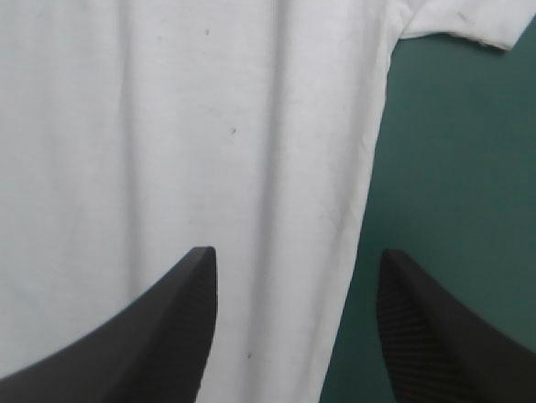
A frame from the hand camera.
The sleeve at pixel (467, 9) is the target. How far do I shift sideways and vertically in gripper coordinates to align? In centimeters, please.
right 8.8 centimeters, up 6.3 centimeters
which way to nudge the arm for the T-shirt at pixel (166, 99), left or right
left
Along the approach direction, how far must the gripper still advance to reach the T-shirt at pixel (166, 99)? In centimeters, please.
approximately 13.3 centimeters
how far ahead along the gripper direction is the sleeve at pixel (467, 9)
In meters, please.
approximately 0.143 meters
